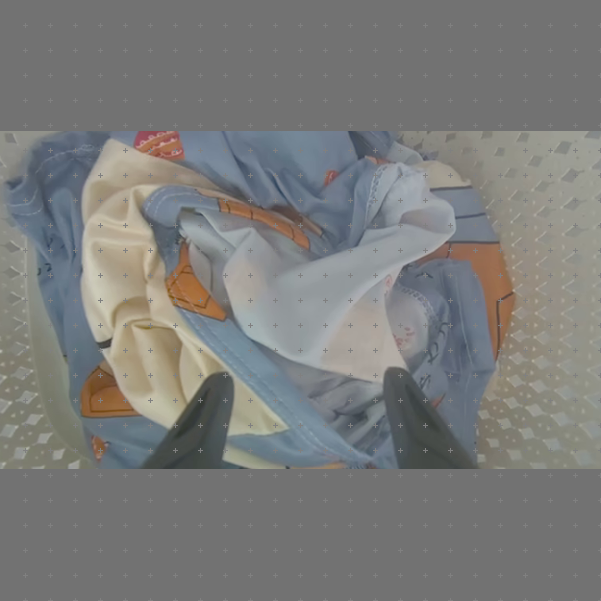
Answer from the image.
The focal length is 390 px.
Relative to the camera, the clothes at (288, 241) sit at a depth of 14.9 centimeters.
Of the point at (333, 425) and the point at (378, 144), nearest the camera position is the point at (333, 425).
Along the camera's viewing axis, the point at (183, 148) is 14.6 centimeters out.
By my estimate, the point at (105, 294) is 14.7 centimeters from the camera.
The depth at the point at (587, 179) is 14.9 centimeters.
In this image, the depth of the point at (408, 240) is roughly 14.7 centimeters.
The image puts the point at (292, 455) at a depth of 13.6 centimeters.
